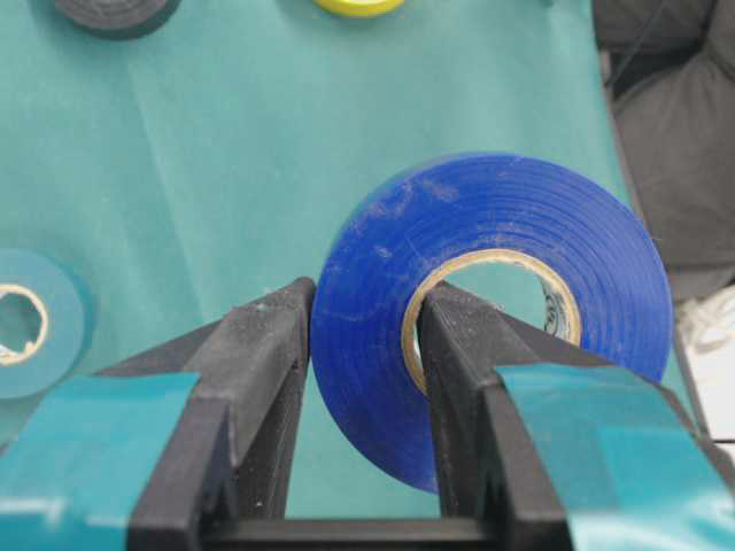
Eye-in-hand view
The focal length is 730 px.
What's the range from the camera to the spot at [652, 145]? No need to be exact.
About 72cm
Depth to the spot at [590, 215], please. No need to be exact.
About 14cm
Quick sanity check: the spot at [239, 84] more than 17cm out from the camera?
Yes
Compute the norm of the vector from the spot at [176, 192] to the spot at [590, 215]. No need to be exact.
About 28cm
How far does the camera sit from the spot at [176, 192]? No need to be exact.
About 38cm
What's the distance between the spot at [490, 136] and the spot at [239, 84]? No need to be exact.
About 13cm
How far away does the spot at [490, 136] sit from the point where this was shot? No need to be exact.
About 39cm
